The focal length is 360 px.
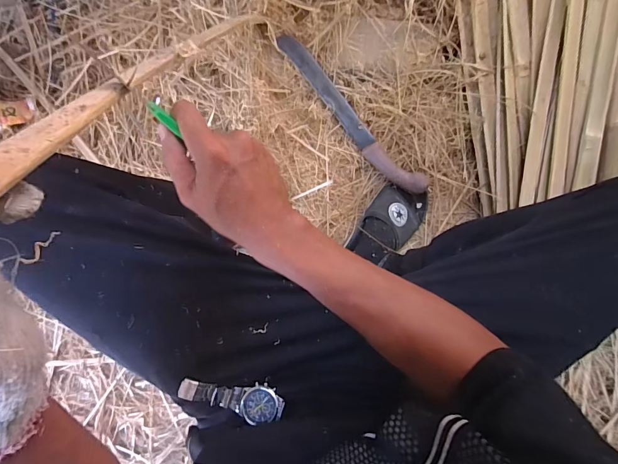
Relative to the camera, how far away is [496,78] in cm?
63.7

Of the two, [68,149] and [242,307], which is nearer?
[242,307]

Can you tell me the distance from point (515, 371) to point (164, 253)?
0.308m

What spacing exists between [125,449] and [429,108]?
895mm

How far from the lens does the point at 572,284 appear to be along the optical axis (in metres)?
0.385

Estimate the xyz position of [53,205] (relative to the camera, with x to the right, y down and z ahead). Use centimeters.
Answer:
(-21.1, -2.2, 29.8)

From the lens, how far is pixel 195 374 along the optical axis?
36.5cm

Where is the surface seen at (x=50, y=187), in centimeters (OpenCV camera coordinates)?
(-22.2, -3.8, 30.9)

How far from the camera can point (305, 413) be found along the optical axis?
36.7 cm

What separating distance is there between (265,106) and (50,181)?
1.563 feet

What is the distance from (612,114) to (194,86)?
2.465 feet

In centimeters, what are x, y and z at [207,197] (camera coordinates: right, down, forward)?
(-7.9, -2.7, 27.9)

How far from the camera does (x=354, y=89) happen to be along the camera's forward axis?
690 millimetres

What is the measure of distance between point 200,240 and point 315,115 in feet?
1.433

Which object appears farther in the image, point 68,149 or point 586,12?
point 68,149

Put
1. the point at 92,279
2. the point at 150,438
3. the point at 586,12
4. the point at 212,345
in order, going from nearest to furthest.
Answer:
the point at 92,279, the point at 212,345, the point at 586,12, the point at 150,438

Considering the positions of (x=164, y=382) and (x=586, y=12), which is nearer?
(x=164, y=382)

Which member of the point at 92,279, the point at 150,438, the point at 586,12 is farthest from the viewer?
the point at 150,438

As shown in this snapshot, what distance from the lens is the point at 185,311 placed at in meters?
0.348

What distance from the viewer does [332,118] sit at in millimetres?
705

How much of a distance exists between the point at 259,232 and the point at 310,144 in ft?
1.494

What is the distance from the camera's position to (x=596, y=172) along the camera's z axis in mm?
600

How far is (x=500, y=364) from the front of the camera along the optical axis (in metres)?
0.273
